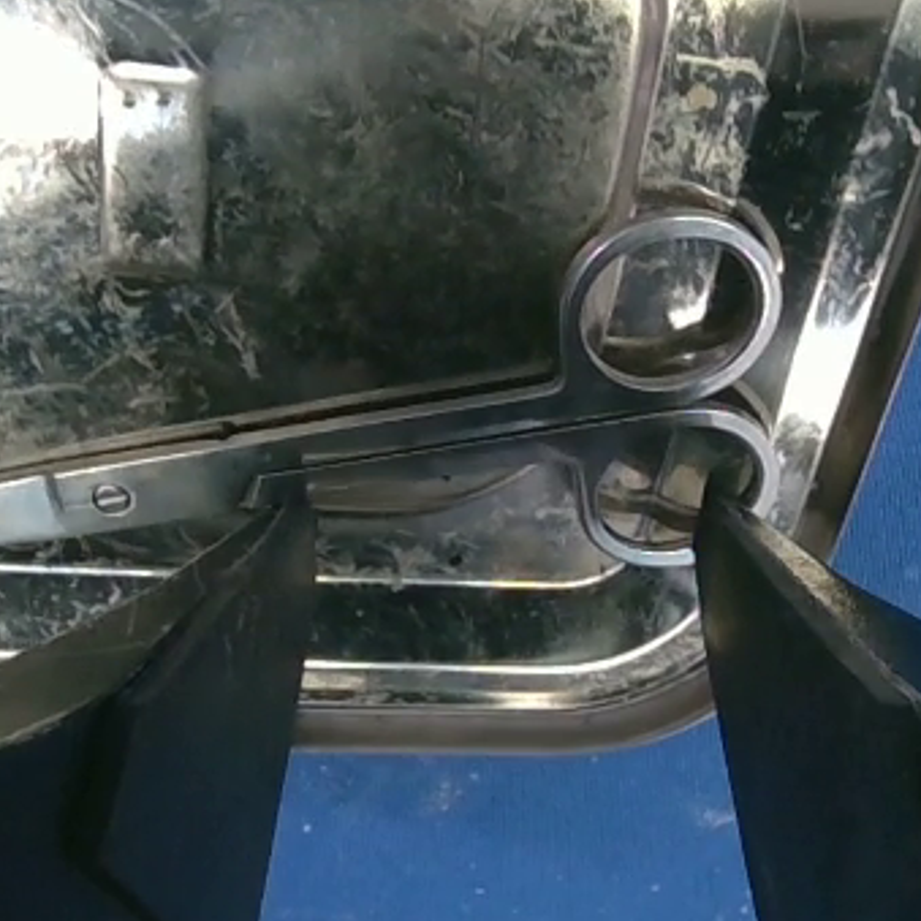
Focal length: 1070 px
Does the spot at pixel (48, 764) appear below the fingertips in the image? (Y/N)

Y

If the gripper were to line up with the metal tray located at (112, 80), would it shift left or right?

left

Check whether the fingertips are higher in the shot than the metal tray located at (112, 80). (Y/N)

N

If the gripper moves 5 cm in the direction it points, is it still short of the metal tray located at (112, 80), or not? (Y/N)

N

